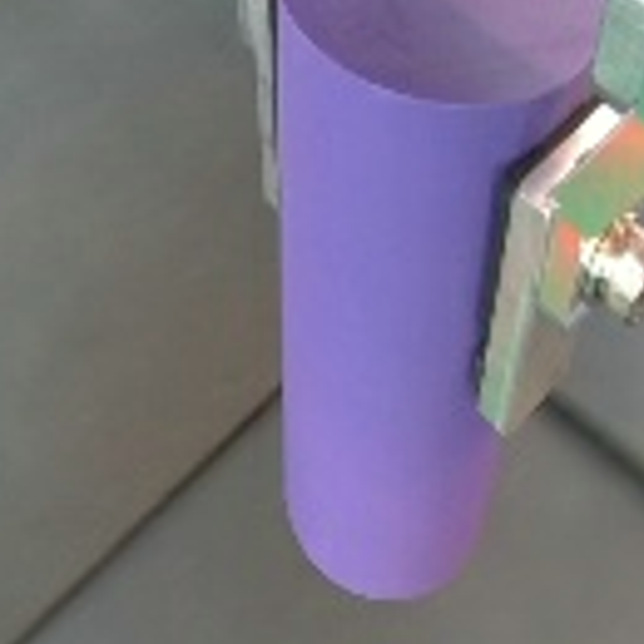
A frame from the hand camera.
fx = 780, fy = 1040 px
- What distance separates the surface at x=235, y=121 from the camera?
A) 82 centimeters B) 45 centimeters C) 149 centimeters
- B)
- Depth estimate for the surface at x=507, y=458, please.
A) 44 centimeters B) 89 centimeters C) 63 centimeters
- A)
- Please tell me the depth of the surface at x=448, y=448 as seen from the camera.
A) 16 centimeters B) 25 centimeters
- A)
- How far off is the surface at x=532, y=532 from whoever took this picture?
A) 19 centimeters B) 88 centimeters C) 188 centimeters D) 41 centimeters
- D)
